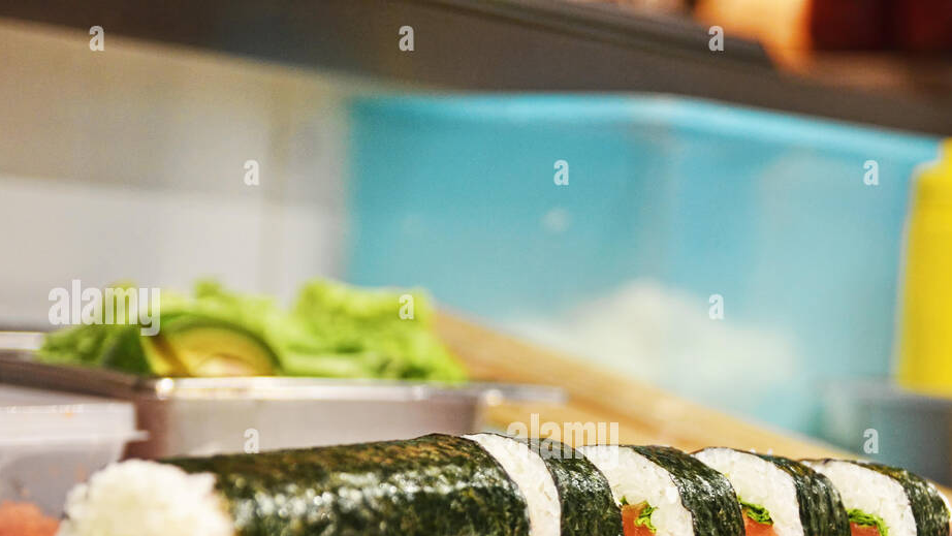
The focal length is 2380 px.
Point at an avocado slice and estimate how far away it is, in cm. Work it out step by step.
Position in the image: (212, 349)
Opposite edges: (147, 339), (277, 359)
Span in the image = √((277 − 147)² + (359 − 339)²) = 132 px
Real span ≈ 4.8 cm
Depth = focal length × real span / span in the image = 2380 × 4.8 / 132 = 86.5 cm
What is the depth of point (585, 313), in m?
1.048
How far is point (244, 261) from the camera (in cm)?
109.7
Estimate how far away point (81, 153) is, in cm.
102.5
